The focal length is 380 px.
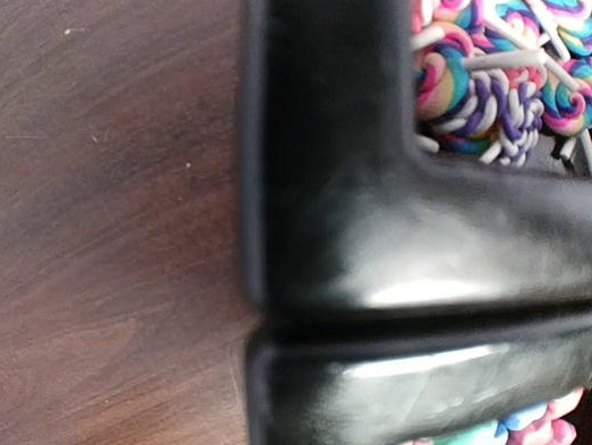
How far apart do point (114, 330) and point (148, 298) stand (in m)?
0.024

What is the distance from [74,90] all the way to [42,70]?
0.074ft

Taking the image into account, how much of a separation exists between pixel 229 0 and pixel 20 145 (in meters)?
0.115

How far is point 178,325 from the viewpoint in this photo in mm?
157

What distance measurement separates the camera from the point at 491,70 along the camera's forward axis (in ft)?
0.279

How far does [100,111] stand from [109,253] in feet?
0.202

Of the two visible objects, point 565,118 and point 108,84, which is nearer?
point 565,118

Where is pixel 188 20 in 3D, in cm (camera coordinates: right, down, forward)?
(-4.6, -8.7, 14.5)

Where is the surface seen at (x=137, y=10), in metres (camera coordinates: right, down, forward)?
(-0.070, -0.095, 0.142)

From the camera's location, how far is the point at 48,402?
6.14 inches

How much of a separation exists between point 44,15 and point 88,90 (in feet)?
0.171

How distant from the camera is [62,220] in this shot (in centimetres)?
14.9

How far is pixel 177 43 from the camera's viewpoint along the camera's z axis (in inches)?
5.72

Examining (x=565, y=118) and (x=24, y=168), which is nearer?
(x=565, y=118)

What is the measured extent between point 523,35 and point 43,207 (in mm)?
194

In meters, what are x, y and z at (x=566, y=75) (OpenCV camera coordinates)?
(0.082, -0.047, 0.091)

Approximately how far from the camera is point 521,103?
8.8 cm

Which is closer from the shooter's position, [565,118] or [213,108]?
[565,118]

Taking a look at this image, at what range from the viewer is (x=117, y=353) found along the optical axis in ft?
0.512

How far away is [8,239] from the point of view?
0.483 ft

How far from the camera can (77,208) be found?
0.149m
